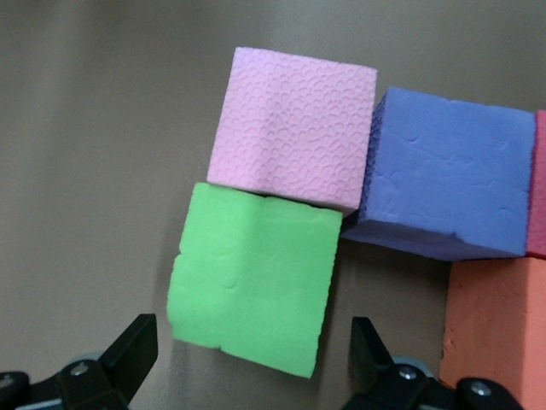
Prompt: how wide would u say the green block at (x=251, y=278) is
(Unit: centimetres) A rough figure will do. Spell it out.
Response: six centimetres

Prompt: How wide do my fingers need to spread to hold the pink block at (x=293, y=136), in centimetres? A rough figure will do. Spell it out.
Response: six centimetres

